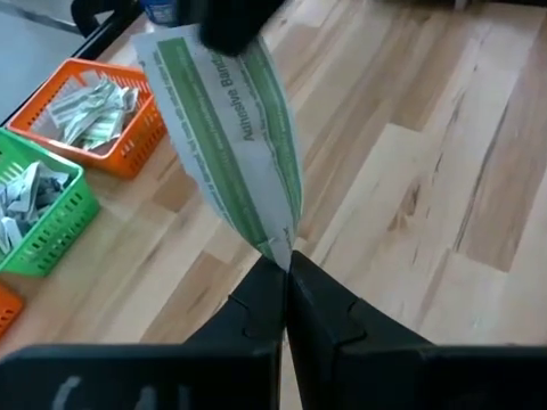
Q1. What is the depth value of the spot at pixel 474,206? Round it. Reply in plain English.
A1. The depth of the spot at pixel 474,206 is 0.30 meters.

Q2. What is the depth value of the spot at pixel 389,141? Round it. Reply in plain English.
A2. The depth of the spot at pixel 389,141 is 0.35 meters.

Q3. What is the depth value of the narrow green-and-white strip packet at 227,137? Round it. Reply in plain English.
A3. The depth of the narrow green-and-white strip packet at 227,137 is 0.09 meters.

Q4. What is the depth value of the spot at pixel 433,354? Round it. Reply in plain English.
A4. The depth of the spot at pixel 433,354 is 0.04 meters.

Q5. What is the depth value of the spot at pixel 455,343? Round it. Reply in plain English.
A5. The depth of the spot at pixel 455,343 is 0.25 meters.

